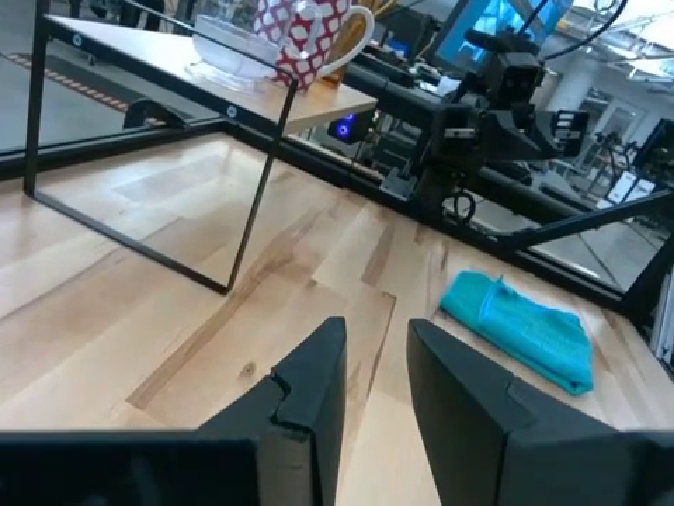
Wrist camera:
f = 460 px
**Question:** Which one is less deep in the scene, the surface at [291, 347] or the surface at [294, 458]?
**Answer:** The surface at [294, 458].

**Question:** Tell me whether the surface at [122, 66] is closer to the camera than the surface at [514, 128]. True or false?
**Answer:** True.

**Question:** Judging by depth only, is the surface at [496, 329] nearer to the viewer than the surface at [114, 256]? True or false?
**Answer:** False.

